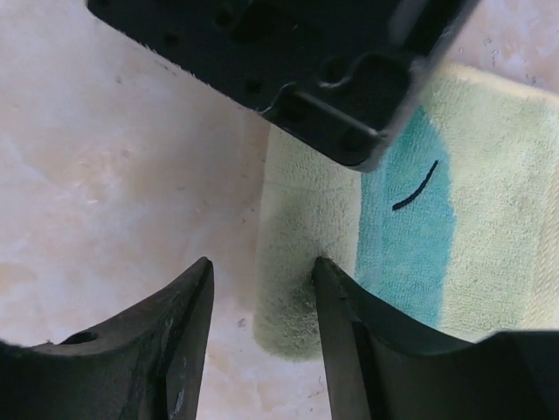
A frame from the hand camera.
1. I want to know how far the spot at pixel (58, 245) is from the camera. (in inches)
about 6.0in
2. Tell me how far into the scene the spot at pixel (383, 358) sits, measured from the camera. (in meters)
about 0.061m
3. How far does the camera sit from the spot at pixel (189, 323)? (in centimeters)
about 10.0cm
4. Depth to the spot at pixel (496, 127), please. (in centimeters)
about 17.6cm
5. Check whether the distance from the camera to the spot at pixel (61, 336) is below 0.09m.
no
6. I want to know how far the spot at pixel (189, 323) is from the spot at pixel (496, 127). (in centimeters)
about 16.1cm
